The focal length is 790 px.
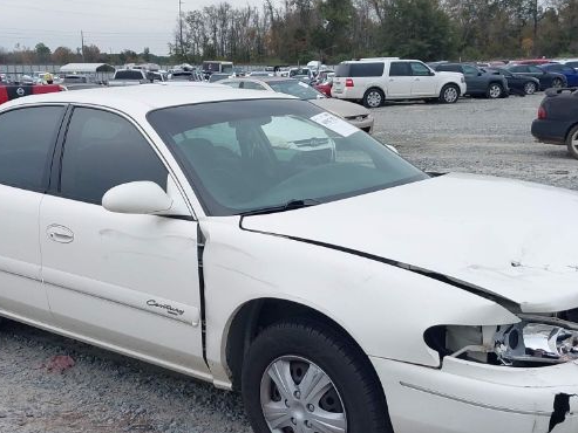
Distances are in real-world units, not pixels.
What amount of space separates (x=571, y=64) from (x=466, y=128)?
24.0m

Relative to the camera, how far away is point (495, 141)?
1728 cm

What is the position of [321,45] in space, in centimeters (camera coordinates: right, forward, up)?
(304, 7638, 1610)

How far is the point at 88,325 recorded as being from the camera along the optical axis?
164 inches

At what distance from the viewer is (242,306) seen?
3.42m

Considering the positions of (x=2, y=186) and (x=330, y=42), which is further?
(x=330, y=42)

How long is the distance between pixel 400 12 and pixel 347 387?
209 ft

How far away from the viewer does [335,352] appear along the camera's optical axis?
3056 millimetres

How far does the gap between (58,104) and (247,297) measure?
195 centimetres

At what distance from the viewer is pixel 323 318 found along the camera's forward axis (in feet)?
10.5

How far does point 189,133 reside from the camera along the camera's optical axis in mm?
4025

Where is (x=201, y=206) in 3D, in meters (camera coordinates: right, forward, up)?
(-0.40, 3.64, 0.04)

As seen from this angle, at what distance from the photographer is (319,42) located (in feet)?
251

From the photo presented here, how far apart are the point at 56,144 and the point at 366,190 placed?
1757mm

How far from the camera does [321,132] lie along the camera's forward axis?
4.46 meters

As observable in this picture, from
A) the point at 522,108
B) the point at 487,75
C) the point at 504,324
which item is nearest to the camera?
the point at 504,324

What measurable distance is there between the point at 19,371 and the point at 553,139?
37.2ft

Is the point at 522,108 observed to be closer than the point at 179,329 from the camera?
No

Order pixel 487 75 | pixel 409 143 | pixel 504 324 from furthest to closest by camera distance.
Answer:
pixel 487 75 > pixel 409 143 > pixel 504 324

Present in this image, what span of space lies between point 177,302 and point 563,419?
1.76m

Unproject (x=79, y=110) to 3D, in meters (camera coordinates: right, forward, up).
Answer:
(-1.17, 4.43, 0.59)

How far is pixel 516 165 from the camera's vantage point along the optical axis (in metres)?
13.1
